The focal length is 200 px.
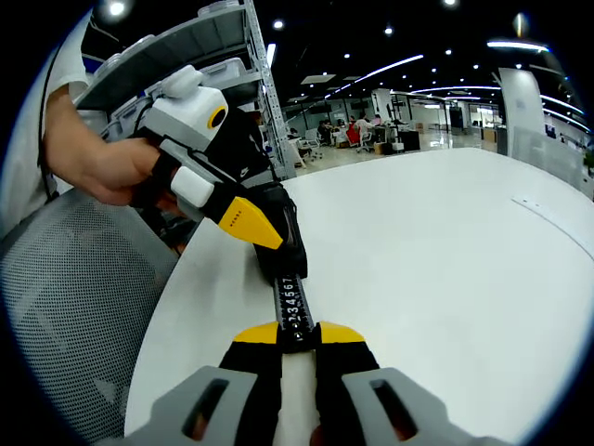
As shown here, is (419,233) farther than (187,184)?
Yes

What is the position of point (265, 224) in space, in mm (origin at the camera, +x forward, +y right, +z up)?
(152, -27, 4)

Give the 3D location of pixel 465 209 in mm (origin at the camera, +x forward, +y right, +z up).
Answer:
(213, 242, 29)

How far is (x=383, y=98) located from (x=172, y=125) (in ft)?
21.819

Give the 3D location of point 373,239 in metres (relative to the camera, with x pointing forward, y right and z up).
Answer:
(0.213, 0.083, -0.011)

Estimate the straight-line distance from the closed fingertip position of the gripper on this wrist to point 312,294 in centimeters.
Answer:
4.0

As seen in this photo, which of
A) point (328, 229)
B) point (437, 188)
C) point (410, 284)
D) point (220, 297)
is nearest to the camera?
point (410, 284)

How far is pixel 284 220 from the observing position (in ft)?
0.573

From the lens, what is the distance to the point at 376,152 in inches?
168.01

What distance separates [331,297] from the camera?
15.6 centimetres

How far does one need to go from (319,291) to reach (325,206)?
18.4cm

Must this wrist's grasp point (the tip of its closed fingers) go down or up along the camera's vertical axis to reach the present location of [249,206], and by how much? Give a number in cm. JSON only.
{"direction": "up", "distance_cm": 7.9}

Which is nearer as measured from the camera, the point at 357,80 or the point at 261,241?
the point at 261,241

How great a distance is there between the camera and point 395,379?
4.8 cm

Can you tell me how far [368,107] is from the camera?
17.391ft

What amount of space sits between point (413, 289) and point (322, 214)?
188mm

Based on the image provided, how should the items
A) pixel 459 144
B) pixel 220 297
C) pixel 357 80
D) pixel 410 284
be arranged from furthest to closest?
pixel 357 80 → pixel 459 144 → pixel 220 297 → pixel 410 284

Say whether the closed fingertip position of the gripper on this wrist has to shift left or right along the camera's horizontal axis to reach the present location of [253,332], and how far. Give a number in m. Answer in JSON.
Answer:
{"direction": "left", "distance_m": 0.028}

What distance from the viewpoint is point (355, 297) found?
5.87 inches

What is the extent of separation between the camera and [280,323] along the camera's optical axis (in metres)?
0.123

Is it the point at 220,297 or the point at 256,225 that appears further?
the point at 220,297

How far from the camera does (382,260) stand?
0.179 meters

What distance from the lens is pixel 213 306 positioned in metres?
0.173

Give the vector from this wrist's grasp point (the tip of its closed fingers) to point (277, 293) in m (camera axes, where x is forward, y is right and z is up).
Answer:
(0.027, -0.022, 0.010)

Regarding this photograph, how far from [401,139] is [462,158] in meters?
4.570

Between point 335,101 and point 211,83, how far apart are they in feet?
19.410
